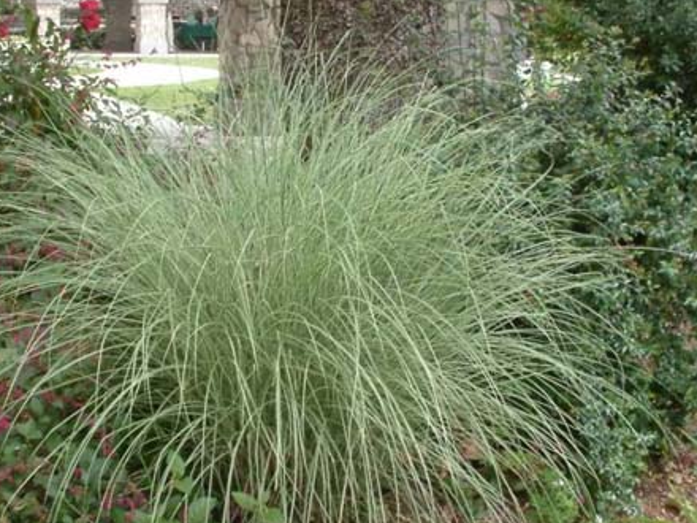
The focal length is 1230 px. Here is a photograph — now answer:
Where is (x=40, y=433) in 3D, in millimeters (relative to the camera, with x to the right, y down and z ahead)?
(-756, 421, 2989)

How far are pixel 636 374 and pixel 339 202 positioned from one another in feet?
3.80

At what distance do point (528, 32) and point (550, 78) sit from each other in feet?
1.08

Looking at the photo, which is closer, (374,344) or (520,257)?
(374,344)

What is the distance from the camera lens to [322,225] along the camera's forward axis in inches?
127

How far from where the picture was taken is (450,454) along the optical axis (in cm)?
313

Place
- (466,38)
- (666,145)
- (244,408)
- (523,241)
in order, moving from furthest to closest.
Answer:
(466,38), (666,145), (523,241), (244,408)

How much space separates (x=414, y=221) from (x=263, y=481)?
2.90 feet

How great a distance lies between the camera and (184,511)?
116 inches

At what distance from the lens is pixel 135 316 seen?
3.36 m

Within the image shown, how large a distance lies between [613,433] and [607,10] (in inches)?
172

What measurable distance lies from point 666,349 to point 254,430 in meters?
1.49

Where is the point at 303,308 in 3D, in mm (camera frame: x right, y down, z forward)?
(-116, 120, 3150)

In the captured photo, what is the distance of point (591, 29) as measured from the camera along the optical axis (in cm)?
469

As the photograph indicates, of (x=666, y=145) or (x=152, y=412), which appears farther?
(x=666, y=145)

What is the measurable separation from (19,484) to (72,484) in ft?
0.41

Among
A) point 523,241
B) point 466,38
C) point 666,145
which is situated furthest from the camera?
point 466,38

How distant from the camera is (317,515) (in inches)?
124

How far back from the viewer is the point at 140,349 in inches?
123

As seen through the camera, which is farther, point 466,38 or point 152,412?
point 466,38

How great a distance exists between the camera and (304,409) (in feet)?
9.94

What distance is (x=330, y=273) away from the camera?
317cm

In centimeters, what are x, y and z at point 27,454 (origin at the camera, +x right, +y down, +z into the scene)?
(-80, 48, 305)
